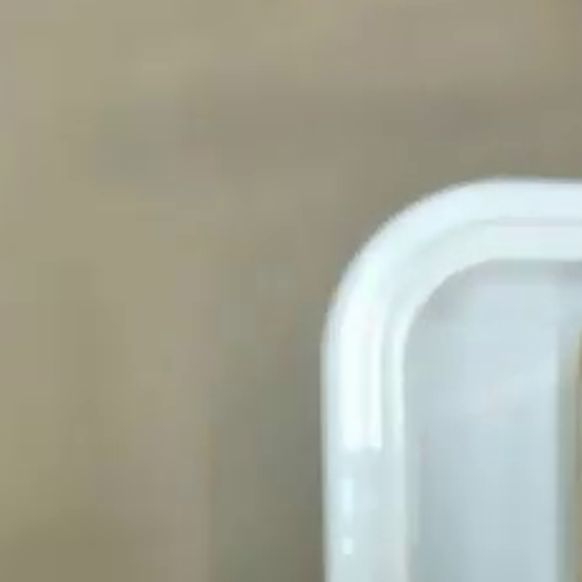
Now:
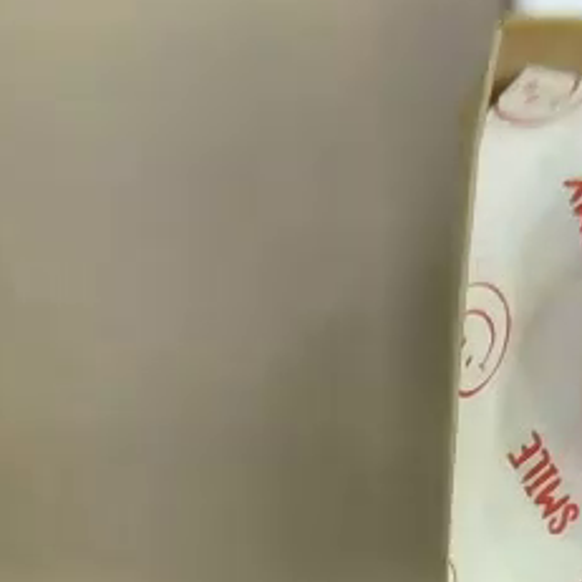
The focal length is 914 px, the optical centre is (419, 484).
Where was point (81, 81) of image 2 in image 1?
out of view
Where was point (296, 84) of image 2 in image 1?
[118, 477]
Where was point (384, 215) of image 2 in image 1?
out of view
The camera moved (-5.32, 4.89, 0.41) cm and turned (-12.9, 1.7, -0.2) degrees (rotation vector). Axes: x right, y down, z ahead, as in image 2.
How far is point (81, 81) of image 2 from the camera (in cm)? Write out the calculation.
Same point in image 1: out of view, so can't triangulate
Depth ≈ 21.2 cm
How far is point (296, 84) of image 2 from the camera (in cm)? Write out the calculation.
Same point in image 1: (118, 477)
Lens distortion: too large to triangulate
Depth ≈ 21.6 cm
